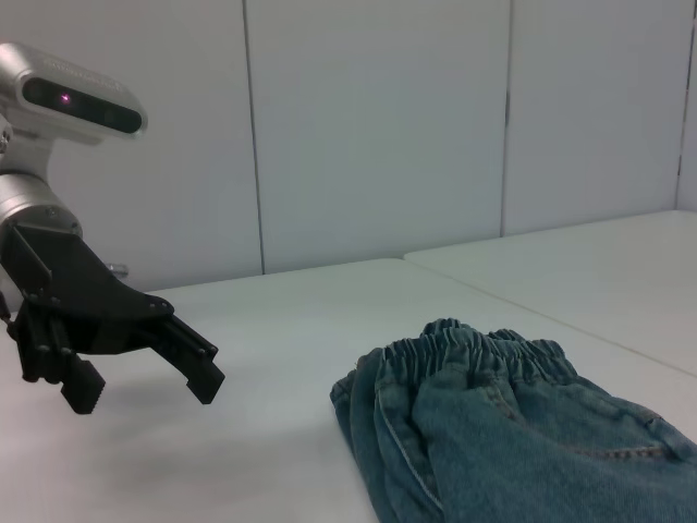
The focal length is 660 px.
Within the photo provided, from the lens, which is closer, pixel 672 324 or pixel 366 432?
pixel 366 432

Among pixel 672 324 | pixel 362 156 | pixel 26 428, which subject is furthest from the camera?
pixel 362 156

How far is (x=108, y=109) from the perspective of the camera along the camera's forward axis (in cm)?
42.4

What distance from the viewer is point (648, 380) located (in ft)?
1.702

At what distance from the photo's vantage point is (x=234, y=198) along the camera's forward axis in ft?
2.707

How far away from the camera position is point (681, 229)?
1.034 m

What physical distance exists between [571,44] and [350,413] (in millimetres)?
746

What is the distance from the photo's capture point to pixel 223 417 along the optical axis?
483 millimetres

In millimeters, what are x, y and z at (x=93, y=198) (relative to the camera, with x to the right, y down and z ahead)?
(-300, -74, 760)

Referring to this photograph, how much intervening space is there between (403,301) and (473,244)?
28.7 centimetres

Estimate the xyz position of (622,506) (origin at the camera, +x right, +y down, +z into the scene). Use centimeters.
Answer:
(12.8, 11.7, 32.0)

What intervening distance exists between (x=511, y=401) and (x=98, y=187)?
555 mm

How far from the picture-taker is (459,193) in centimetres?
96.3

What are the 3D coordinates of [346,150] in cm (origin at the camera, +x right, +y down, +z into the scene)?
(-1.2, -14.8, 86.9)

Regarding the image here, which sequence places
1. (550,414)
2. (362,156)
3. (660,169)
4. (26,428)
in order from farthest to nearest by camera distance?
(660,169)
(362,156)
(26,428)
(550,414)

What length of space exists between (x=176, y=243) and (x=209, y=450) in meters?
0.420

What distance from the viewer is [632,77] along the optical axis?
1.038 metres

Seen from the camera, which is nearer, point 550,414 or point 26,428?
point 550,414

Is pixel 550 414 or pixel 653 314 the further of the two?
pixel 653 314

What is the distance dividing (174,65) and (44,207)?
1.257 feet

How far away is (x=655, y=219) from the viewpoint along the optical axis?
3.653ft

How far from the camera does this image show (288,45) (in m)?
0.799

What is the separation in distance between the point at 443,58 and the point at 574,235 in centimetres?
34.2
